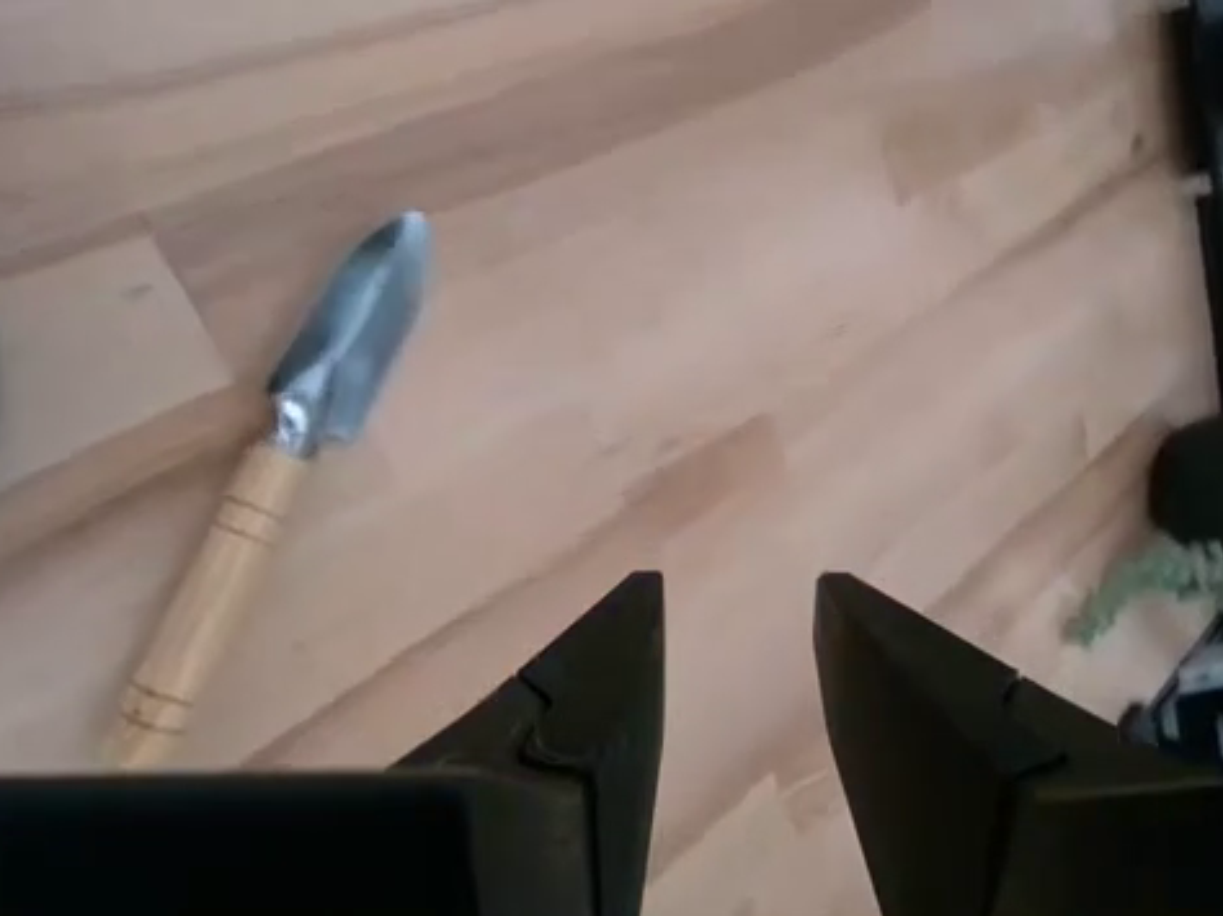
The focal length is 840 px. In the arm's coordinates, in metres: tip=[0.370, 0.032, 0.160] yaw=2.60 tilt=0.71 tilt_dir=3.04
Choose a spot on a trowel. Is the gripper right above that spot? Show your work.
Trowel: at (344, 349)
Going straight down, the gripper lands at: (354, 510)
Gap right in the image ~ -0.005 m
Gap up in the image ~ 0.045 m
Image right, in the arm's axes = (cos(yaw), sin(yaw)) = (cos(2.60), sin(2.60)) = (-0.857, 0.516)
Image up, in the arm's axes = (-sin(yaw), cos(yaw)) = (-0.516, -0.857)
Move = gap right * image right + gap up * image up = -0.005 * (-0.857, 0.516) + 0.045 * (-0.516, -0.857) = (-0.019, -0.041) m
New position = tip + move = (0.370, 0.032) + (-0.019, -0.041) = (0.351, -0.009) m
Length of the move = sqrt((-0.019)**2 + (-0.041)**2) = 0.045 m
Lined up (within 0.02 m)? 0.045 >= 0.02, so no
